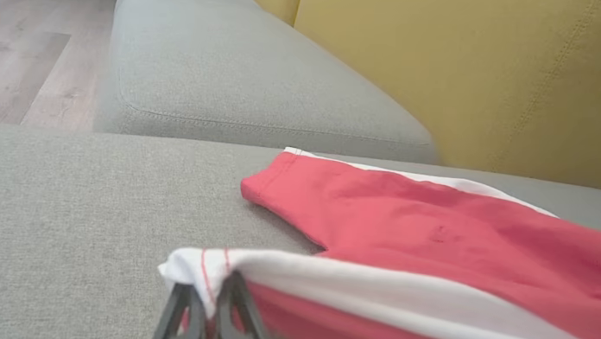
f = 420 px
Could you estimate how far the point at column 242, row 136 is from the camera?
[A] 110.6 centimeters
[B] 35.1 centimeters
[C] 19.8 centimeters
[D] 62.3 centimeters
D
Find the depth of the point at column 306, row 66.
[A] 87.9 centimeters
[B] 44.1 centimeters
A
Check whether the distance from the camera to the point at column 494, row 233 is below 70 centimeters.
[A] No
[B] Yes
B
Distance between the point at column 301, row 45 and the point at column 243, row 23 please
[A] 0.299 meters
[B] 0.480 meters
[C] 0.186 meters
C
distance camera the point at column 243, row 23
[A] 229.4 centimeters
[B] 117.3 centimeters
B
